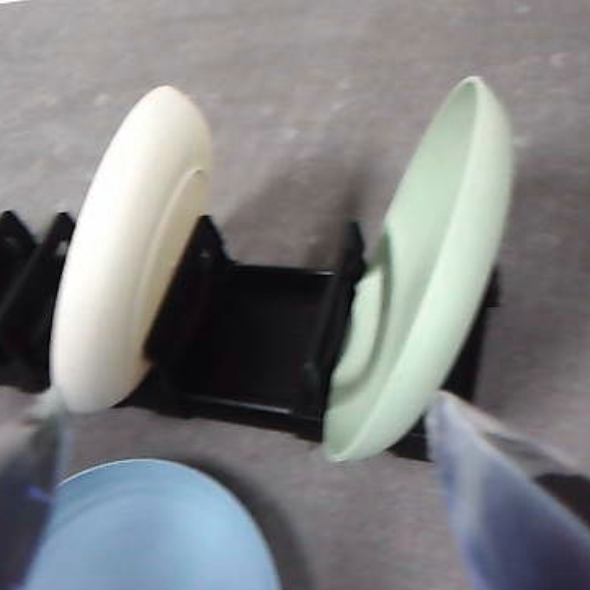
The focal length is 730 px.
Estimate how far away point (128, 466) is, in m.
0.442
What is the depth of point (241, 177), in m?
0.594
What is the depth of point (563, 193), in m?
0.477
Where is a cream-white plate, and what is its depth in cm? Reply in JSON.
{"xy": [133, 267], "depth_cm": 35.6}
